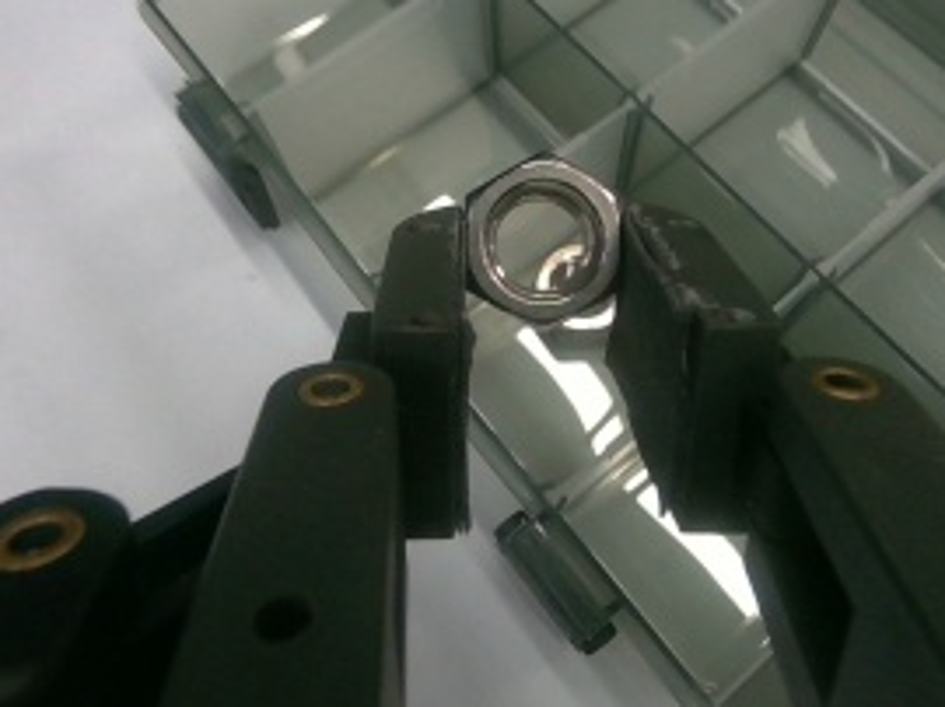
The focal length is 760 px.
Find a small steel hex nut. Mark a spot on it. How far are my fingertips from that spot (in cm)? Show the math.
Where the fingertips would meet: pixel (548, 337), depth ≈ 11.2 cm
Small steel hex nut: pixel (544, 180), depth ≈ 10.7 cm
Ahead = object depth − fingertip depth = 10.7 − 11.2 = -0.5 cm
Right of the fingertips ≈ -0.1 cm
Down from the fingertips ≈ -2.2 cm
Distance = √(ahead² + right² + down²) = √((-0.5)² + (-0.1)² + (-2.2)²) = 2.3 cm
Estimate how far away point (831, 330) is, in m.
0.150
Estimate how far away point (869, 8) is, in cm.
17.3
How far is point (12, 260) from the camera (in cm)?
19.1
